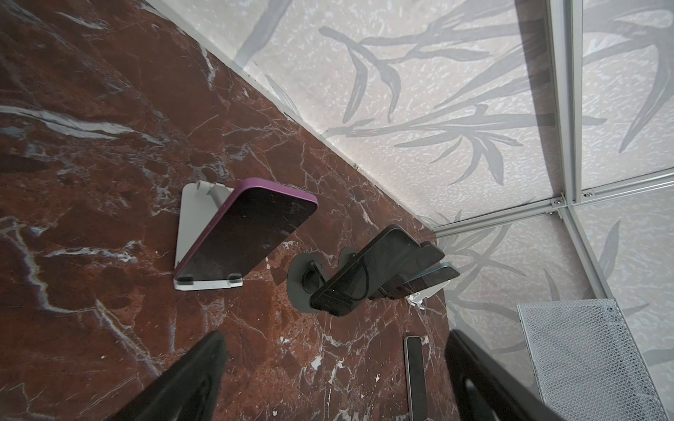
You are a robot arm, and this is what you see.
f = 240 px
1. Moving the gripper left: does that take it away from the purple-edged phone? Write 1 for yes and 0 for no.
0
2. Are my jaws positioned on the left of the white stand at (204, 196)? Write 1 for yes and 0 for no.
0
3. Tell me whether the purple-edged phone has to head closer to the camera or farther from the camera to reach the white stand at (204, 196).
farther
